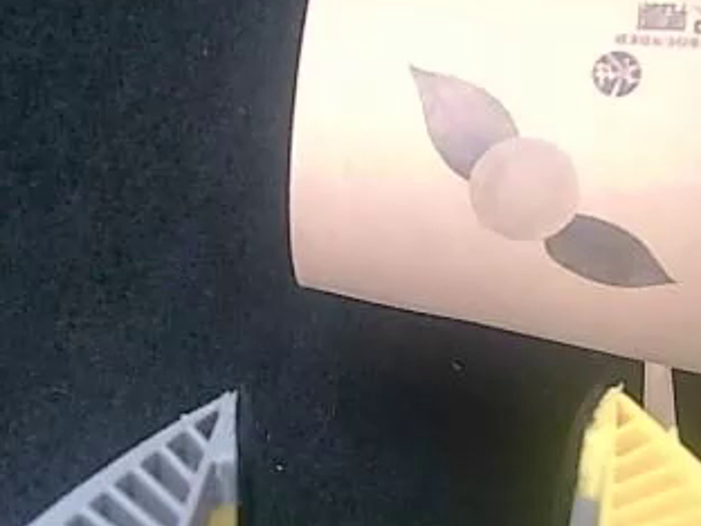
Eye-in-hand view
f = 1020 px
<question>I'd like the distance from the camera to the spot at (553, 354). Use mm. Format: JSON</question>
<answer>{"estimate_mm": 178}</answer>
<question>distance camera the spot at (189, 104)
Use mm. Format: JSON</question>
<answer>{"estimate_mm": 181}</answer>
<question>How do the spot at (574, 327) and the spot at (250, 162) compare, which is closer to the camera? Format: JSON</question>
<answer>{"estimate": "spot at (574, 327)"}</answer>
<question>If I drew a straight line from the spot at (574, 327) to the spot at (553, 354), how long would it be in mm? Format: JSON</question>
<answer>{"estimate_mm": 47}</answer>
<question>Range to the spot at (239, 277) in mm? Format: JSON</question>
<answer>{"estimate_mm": 178}</answer>
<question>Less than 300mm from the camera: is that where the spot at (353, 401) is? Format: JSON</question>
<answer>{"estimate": true}</answer>
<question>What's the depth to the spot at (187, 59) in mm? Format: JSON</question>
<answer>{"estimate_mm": 182}</answer>
